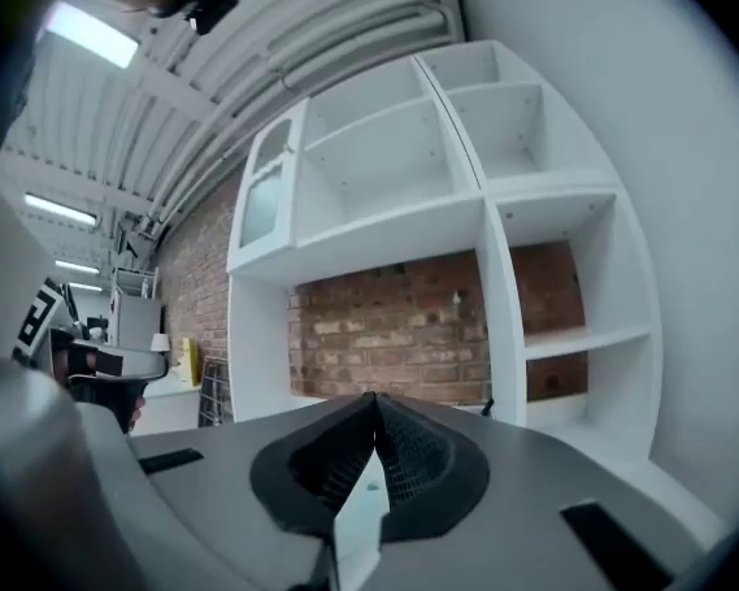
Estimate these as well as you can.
From the look of it, point (216,176) is 1425 mm from the camera.
Point (527,207) has a depth from the camera of 264 mm.
Depth comparison of point (427,198) and point (481,240): the farther is point (427,198).
Point (264,199) is at a depth of 517 mm.
